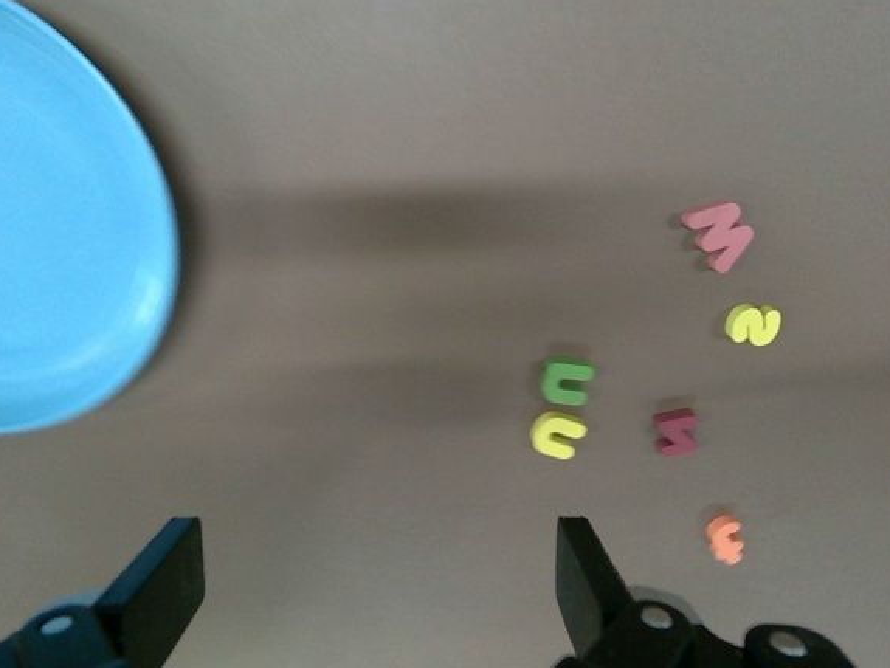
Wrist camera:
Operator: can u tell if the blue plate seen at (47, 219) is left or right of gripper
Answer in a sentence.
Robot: For the blue plate, it's left.
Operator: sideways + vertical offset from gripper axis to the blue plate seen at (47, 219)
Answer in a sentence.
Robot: Shift 15.6 cm to the left and 9.0 cm up.
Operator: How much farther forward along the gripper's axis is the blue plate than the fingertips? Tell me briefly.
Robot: 11.1 cm.
